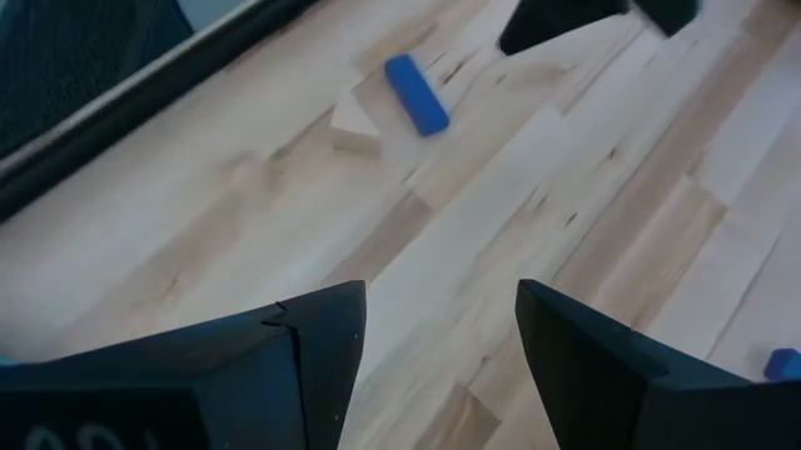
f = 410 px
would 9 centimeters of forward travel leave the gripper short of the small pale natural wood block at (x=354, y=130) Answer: yes
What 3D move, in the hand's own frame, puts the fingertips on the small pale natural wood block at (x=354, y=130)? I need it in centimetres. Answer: left: 4.9 / up: 2.1 / forward: 22.1
